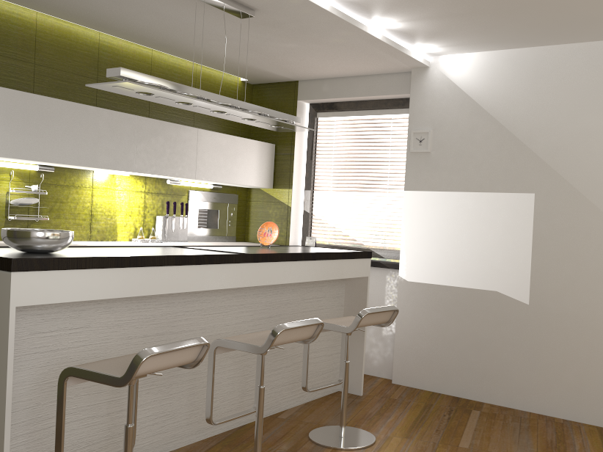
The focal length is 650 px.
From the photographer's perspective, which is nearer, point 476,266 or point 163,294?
point 163,294

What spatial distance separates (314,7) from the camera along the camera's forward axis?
406 centimetres

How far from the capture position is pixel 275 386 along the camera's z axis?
4.47m

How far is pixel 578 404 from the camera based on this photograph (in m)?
4.61

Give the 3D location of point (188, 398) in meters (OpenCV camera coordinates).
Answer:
(-0.66, 1.00, 3.79)

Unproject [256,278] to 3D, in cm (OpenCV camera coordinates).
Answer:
(-27, 32, 391)

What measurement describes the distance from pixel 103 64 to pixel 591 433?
449cm

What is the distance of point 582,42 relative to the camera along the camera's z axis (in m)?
4.67

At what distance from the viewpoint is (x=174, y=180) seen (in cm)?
568

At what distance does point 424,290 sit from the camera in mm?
5338

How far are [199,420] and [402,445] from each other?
1249mm

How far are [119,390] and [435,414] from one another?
2.34m

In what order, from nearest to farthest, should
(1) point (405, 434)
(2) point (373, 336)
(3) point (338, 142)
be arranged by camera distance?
(1) point (405, 434)
(2) point (373, 336)
(3) point (338, 142)

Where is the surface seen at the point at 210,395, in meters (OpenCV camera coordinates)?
(-0.45, 0.85, 3.27)

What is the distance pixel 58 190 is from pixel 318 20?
225 cm

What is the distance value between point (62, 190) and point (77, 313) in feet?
6.56

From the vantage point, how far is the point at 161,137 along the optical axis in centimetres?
521

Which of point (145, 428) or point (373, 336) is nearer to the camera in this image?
point (145, 428)

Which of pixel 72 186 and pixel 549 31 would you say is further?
pixel 72 186

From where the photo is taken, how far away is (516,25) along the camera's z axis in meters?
4.39

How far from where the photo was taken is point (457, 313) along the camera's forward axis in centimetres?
517

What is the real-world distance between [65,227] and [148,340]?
1.80 m

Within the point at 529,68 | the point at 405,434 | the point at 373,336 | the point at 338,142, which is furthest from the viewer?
the point at 338,142
